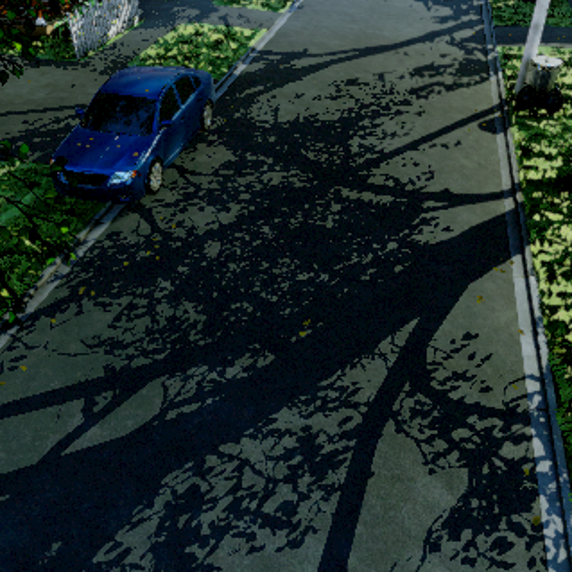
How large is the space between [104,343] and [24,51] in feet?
14.4

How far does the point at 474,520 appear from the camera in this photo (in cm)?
557

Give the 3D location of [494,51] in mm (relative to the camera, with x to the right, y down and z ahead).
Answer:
(6199, -7003, 16775)

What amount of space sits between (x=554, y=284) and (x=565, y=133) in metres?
5.55

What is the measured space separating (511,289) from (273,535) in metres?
4.99

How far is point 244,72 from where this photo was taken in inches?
609

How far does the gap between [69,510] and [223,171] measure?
703cm

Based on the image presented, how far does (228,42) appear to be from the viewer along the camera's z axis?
17388 mm

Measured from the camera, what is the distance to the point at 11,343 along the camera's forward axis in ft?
24.9

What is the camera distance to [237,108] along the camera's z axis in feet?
44.3

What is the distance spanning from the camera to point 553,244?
8974 mm

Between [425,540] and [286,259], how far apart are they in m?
4.66

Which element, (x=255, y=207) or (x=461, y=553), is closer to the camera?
(x=461, y=553)

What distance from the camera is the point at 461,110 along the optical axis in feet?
43.7

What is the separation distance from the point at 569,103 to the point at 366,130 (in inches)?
200

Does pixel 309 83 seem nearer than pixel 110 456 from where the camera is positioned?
No

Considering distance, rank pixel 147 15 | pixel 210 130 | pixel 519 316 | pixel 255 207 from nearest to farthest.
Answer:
pixel 519 316 → pixel 255 207 → pixel 210 130 → pixel 147 15

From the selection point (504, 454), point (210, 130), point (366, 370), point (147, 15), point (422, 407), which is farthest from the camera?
point (147, 15)

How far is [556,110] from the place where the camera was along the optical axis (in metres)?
12.8

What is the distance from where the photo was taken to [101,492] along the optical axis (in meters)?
5.90

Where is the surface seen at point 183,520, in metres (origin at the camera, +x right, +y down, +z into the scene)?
(-0.99, 2.27, 5.64)

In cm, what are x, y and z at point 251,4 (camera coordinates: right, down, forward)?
(-122, -1026, 2075)
